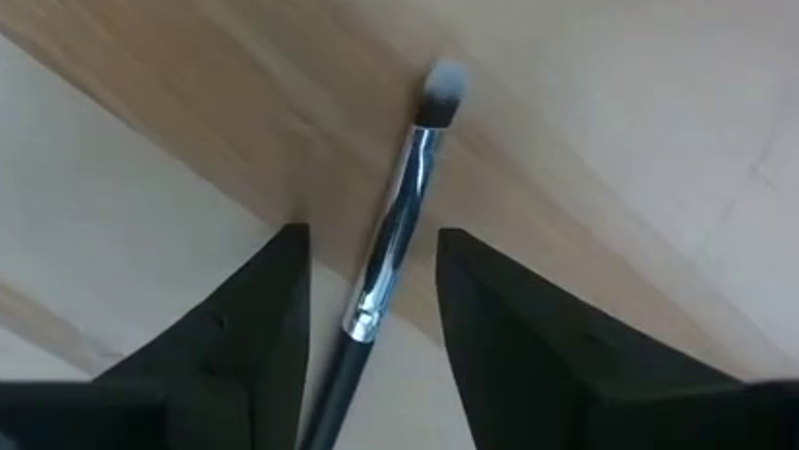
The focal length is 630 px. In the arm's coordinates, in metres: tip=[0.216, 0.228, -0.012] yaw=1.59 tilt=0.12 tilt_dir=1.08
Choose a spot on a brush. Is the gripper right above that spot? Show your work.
Brush: pixel (448, 76)
Going straight down, the gripper lands at: (375, 248)
Offset right in the picture ≈ 0.011 m
Offset up in the picture ≈ 0.030 m
Picture right, in the arm's axes = (cos(yaw), sin(yaw)) = (cos(1.59), sin(1.59)) = (-0.019, 1.000)
Picture up, in the arm's axes = (-sin(yaw), cos(yaw)) = (-1.000, -0.019)
Move = offset right * picture right + offset up * picture up = 0.011 * (-0.019, 1.000) + 0.030 * (-1.000, -0.019) = (-0.030, 0.010) m
New position = tip + move = (0.216, 0.228) + (-0.030, 0.010) = (0.186, 0.238) m
Distance to move = sqrt((-0.030)^2 + 0.010^2) = 0.032 m
Lined up (within 0.02 m)? 0.032 >= 0.02, so no
